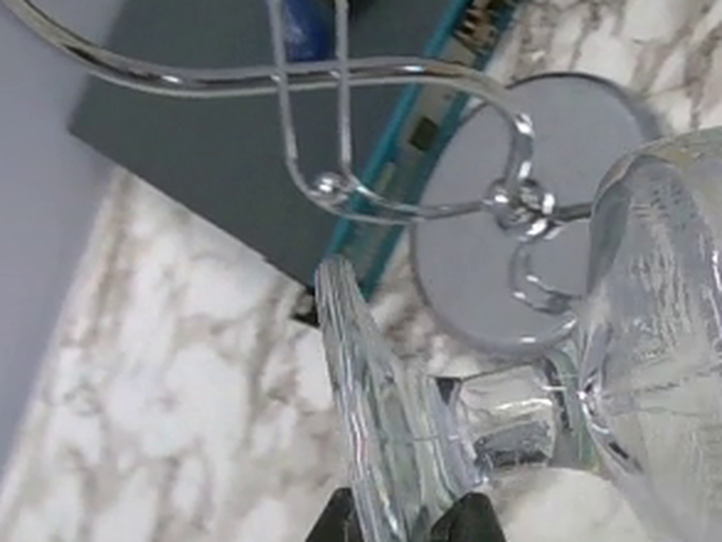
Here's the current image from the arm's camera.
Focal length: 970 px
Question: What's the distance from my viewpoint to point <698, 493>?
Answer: Close to 111 mm.

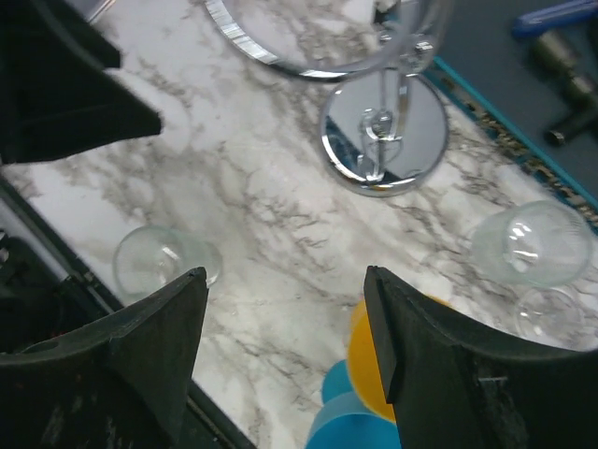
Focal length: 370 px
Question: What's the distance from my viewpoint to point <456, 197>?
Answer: Close to 403 mm.

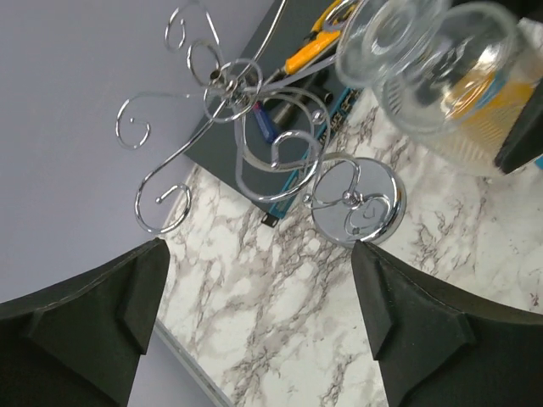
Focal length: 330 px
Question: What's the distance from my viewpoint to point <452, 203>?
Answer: Close to 453 mm.

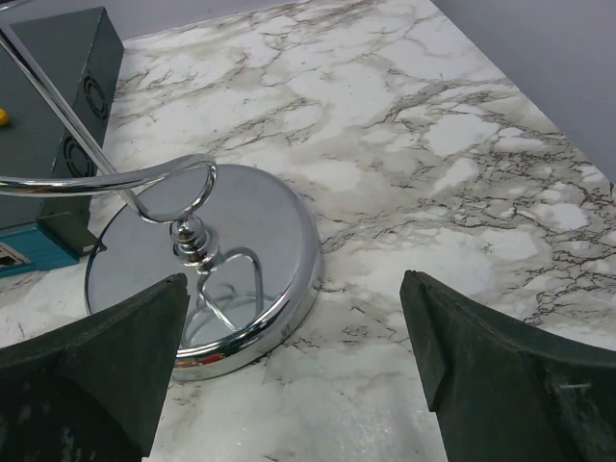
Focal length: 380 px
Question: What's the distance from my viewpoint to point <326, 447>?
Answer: Close to 179 mm.

